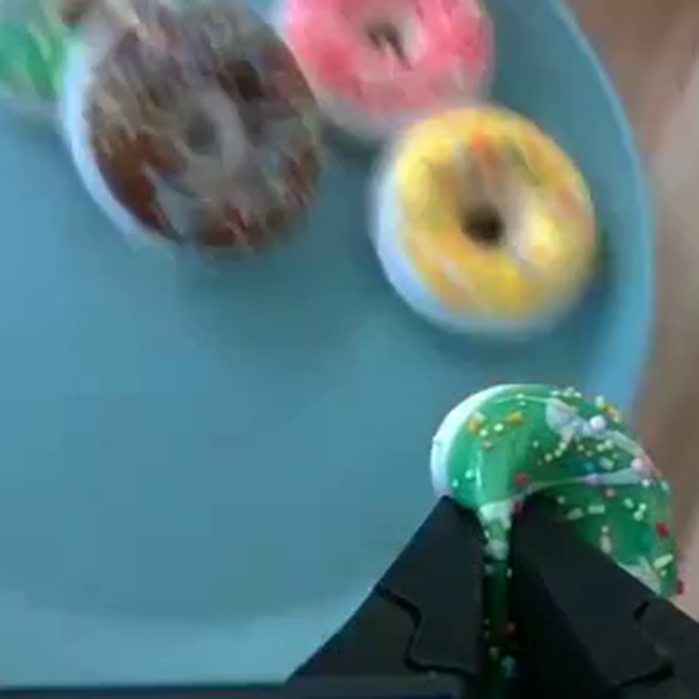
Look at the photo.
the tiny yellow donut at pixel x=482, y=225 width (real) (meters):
0.047
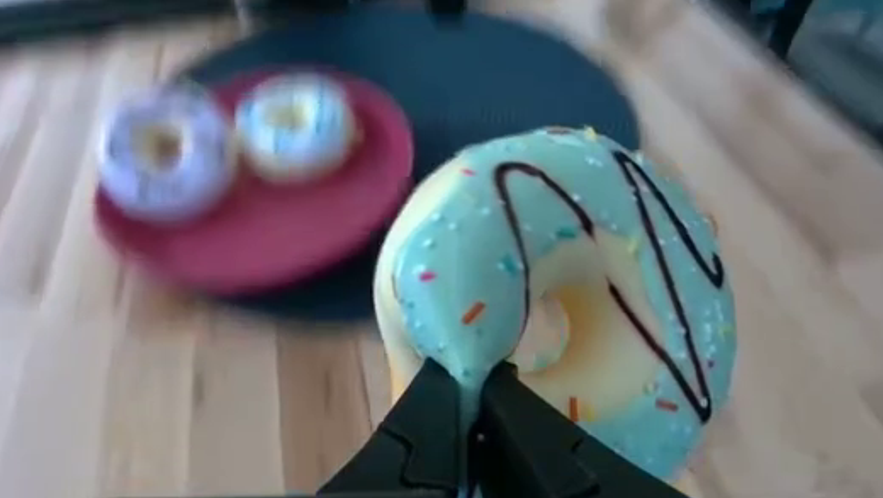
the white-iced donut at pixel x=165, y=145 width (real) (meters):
0.074
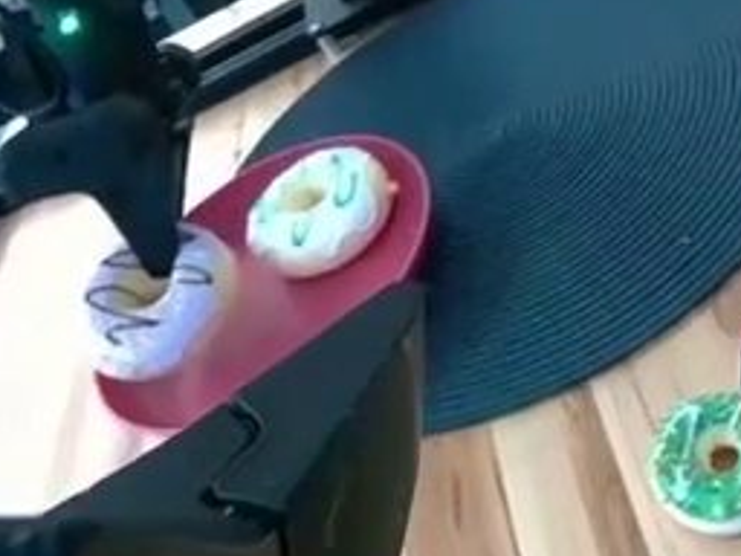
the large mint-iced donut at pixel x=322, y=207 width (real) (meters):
0.076
